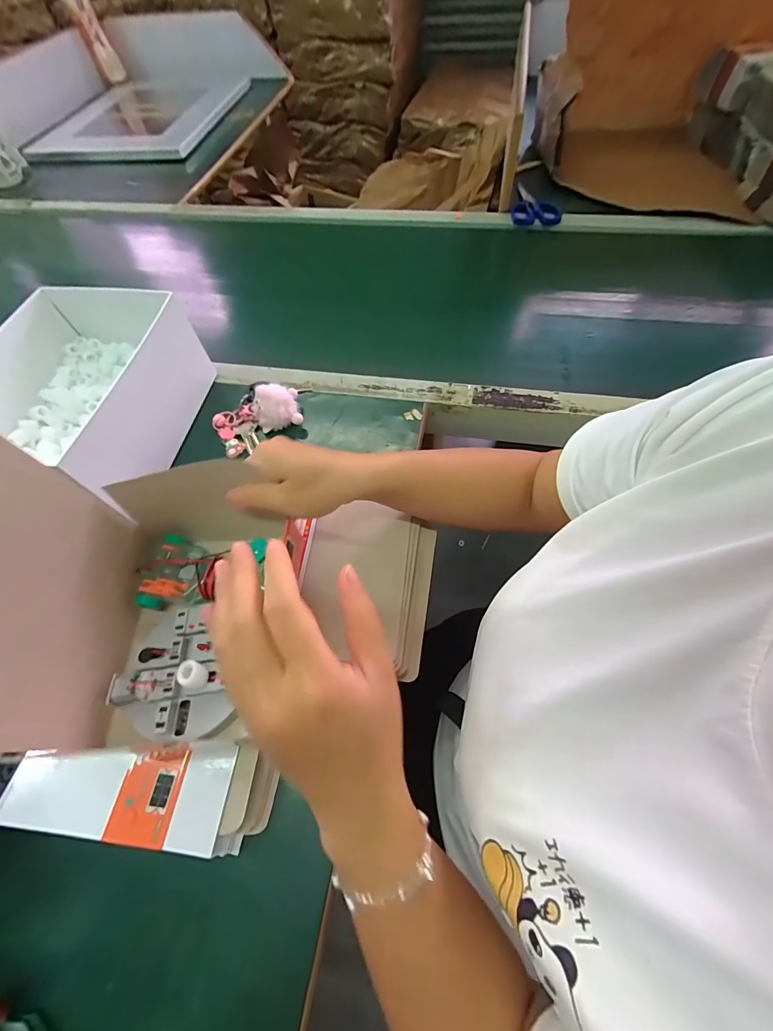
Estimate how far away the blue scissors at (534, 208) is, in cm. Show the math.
Opposite edges: (510, 211), (561, 212)
Real span parallel to the image plane ≈ 9.4 cm
Span in pixels = √((561 − 510)² + (212 − 211)²) = 51 px
Focal length ≈ 400 px
Distance = focal length × real span ÷ span in pixels = 400 × 9.4 ÷ 51 = 73.7 cm
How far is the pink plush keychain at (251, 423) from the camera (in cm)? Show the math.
Opposite edges: (218, 436), (299, 392)
Real span parallel to the image plane ≈ 11.4 cm
Span in pixels = √((299 − 218)² + (436 − 392)²) = 92 px
Distance = focal length × real span ÷ span in pixels = 400 × 11.4 ÷ 92 = 49.6 cm
